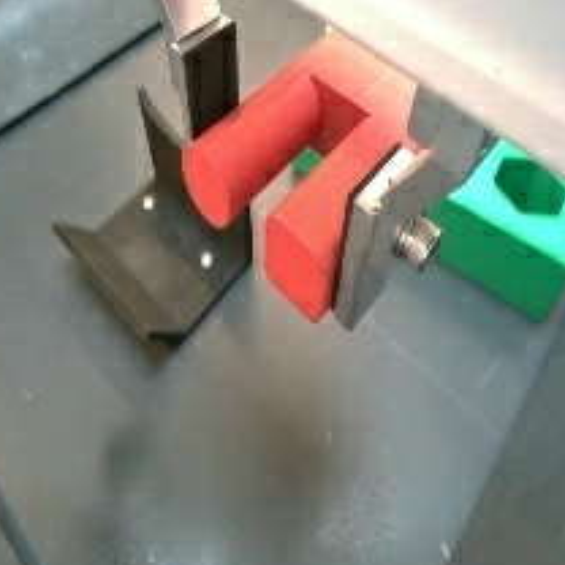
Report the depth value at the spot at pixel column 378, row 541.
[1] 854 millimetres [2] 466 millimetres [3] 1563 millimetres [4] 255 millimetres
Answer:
4
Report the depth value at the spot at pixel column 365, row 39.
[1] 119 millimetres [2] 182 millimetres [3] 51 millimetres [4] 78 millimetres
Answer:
4
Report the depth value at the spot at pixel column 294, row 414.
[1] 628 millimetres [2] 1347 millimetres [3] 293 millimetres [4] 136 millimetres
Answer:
3
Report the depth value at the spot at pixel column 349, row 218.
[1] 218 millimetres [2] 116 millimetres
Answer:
2
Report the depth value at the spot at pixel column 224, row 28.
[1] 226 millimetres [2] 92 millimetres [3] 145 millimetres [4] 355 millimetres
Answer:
3
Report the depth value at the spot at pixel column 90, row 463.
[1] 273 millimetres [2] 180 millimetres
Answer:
1
